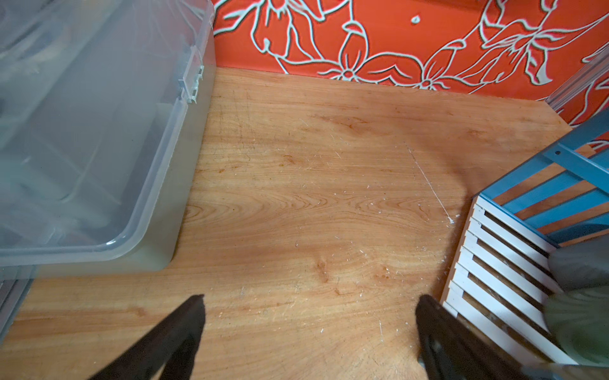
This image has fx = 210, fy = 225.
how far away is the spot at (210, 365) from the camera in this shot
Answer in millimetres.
~219 mm
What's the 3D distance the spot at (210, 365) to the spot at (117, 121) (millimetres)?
~232 mm
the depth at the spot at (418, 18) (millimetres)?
~469 mm
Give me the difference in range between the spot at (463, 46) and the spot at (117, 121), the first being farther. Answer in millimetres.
~366 mm
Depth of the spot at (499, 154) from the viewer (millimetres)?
~481 mm
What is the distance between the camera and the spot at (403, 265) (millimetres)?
~310 mm
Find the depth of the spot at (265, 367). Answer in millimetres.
~227 mm
